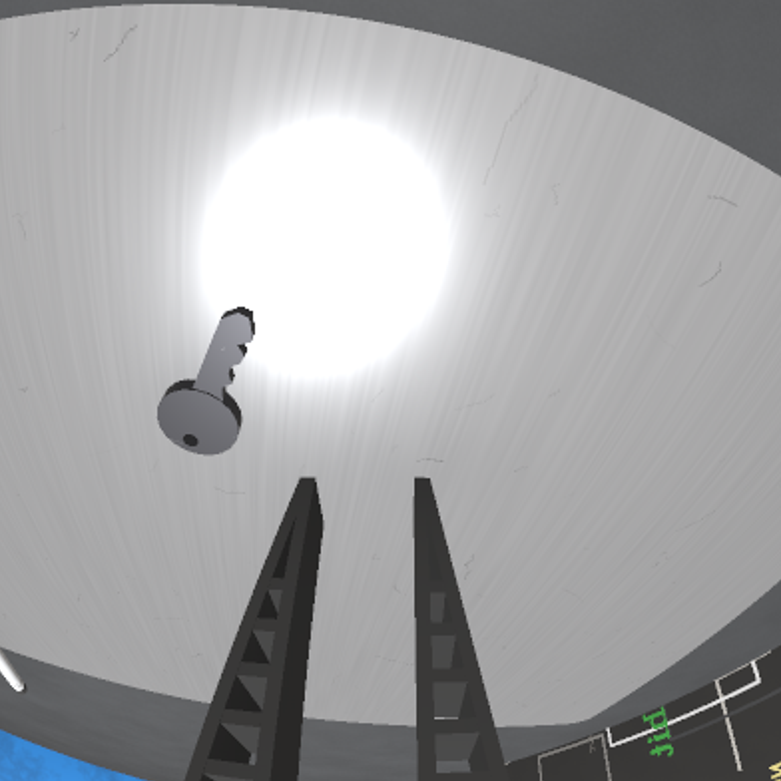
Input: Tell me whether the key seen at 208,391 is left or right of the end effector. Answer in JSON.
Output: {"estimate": "left"}
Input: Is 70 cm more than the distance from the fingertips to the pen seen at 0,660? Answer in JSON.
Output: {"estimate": true}
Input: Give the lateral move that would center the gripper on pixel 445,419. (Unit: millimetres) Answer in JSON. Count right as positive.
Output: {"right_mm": 18}
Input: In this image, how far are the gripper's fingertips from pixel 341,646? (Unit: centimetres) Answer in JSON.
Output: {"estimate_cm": 11.0}
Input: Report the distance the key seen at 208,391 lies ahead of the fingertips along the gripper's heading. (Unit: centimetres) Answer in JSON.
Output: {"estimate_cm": 0.5}
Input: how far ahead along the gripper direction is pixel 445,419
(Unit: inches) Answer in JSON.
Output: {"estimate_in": 0.4}
